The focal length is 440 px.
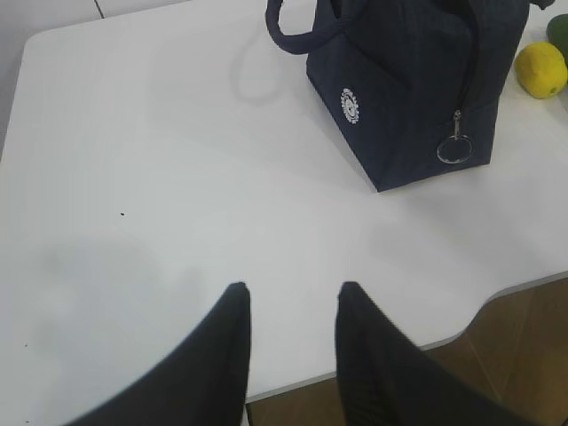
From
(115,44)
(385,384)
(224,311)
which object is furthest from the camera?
(115,44)

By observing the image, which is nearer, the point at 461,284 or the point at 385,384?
the point at 385,384

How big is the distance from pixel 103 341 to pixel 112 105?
0.304m

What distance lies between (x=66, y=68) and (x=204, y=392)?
0.633 metres

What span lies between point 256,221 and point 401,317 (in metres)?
0.159

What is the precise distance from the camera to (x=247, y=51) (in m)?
0.597

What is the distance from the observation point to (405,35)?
0.322m

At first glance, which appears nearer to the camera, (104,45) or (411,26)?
(411,26)

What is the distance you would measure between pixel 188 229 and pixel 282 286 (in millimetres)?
111

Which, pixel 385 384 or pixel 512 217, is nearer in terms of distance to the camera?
pixel 385 384

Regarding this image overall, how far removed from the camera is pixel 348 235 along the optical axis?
1.340 feet

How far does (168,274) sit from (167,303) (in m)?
0.027

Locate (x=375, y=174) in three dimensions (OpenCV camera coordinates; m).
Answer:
(0.089, -0.023, 0.423)

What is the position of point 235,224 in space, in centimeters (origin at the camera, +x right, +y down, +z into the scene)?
(-4.7, 2.5, 42.5)

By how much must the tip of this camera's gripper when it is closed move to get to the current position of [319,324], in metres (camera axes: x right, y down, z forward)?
(0.027, 0.072, 0.239)

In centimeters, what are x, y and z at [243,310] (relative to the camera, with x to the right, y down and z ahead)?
(-0.9, 2.6, 10.1)

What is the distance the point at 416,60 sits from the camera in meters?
0.327

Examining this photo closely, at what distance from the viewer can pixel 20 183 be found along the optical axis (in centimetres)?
47.3

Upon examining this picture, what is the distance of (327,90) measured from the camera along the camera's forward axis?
1.553ft

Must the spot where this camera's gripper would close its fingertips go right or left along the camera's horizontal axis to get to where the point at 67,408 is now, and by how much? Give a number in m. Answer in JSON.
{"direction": "left", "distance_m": 0.165}

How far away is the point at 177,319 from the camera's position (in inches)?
14.50

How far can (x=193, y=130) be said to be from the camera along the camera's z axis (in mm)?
509

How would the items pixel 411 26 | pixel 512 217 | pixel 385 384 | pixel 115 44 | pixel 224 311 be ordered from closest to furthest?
pixel 385 384, pixel 224 311, pixel 411 26, pixel 512 217, pixel 115 44

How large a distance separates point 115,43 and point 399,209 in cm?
46.8

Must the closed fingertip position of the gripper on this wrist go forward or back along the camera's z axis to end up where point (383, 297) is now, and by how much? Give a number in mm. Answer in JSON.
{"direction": "forward", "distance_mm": 249}

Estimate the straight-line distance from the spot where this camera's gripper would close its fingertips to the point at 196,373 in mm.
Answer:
48

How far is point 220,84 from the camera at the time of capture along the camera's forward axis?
55.8 cm
